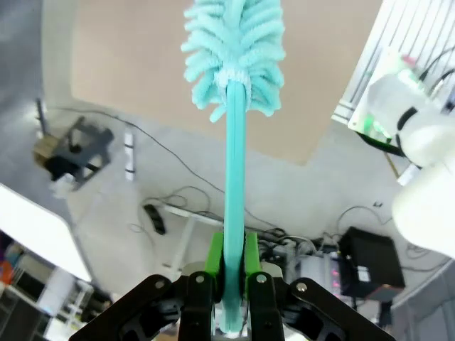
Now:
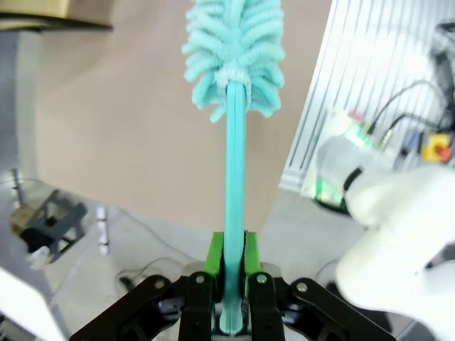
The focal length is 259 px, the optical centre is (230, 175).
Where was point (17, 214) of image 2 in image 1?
[40, 144]
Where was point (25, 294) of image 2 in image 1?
[49, 223]
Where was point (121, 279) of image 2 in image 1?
[145, 207]
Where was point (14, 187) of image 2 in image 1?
[37, 118]
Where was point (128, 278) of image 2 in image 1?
[153, 206]
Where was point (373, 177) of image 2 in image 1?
[431, 117]
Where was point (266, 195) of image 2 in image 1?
[321, 121]
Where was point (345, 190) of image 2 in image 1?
[399, 128]
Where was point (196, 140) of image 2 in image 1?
hidden
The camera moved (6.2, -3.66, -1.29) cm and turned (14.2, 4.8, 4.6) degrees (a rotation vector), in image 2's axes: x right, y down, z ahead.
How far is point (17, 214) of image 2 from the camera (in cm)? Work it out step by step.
In image 1: (40, 144)
Lens distortion: too large to triangulate
Depth ≈ 164.0 cm
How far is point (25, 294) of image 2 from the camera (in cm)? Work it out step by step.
In image 1: (49, 223)
Lens distortion: too large to triangulate
Depth ≈ 82.8 cm
